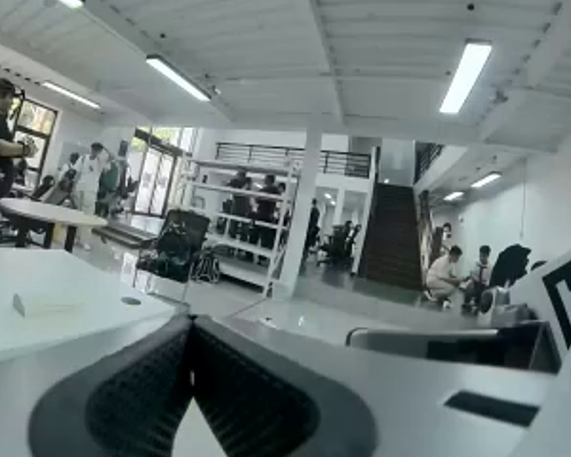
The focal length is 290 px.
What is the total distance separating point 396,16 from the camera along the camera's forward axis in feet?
7.032

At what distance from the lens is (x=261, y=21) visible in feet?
7.709

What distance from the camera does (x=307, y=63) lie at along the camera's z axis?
3086 mm

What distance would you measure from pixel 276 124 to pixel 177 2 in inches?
107.31

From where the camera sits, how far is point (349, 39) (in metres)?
2.540

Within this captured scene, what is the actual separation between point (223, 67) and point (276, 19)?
3.961ft

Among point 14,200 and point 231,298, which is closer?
point 14,200

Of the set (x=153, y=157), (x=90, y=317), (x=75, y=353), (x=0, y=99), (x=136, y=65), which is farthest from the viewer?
(x=153, y=157)

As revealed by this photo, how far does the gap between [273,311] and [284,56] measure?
3.001m

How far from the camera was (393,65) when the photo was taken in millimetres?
2928

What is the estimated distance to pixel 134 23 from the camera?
7.509 feet

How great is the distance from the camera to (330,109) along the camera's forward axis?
4282 mm

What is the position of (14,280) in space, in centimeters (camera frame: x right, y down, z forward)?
(-69.0, 17.6, 54.2)

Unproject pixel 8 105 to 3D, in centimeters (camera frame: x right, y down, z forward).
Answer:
(-188.9, -82.7, 125.7)

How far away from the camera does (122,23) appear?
7.086 feet

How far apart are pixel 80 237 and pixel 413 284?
6472 millimetres

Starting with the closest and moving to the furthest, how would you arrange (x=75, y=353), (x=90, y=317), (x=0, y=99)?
(x=75, y=353) → (x=90, y=317) → (x=0, y=99)

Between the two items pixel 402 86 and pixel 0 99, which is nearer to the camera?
pixel 0 99

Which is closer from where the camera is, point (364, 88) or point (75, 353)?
point (75, 353)

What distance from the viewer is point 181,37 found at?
2594 mm

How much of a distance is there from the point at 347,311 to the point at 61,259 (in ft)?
13.920

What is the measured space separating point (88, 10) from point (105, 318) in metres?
2.885

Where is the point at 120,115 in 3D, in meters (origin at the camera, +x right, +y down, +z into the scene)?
(-2.830, -1.994, 4.212)
